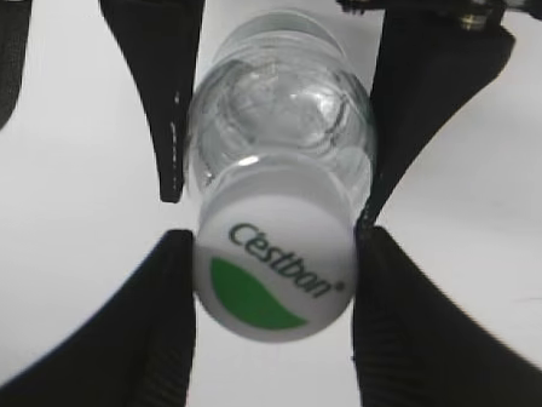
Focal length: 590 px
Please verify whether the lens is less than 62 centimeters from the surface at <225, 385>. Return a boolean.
true

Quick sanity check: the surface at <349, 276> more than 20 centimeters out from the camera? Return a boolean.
false

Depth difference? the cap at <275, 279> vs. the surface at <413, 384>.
Close to 3.0 centimeters.

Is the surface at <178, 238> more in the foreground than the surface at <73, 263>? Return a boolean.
true

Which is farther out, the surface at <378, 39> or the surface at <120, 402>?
The surface at <378, 39>, by depth.

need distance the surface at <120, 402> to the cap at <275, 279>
Approximately 4.0 centimeters.

